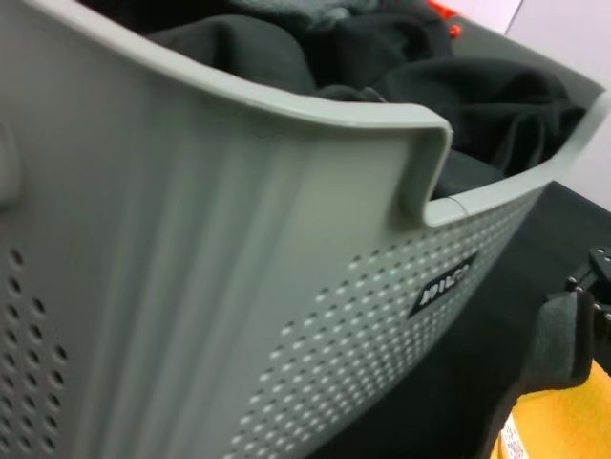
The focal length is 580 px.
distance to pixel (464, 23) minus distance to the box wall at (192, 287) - 275 millimetres
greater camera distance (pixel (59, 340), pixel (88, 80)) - Pixel (59, 340)
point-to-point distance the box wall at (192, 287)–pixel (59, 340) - 49 millimetres
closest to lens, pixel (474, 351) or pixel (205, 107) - Pixel (205, 107)
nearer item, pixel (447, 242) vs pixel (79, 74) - Pixel (79, 74)
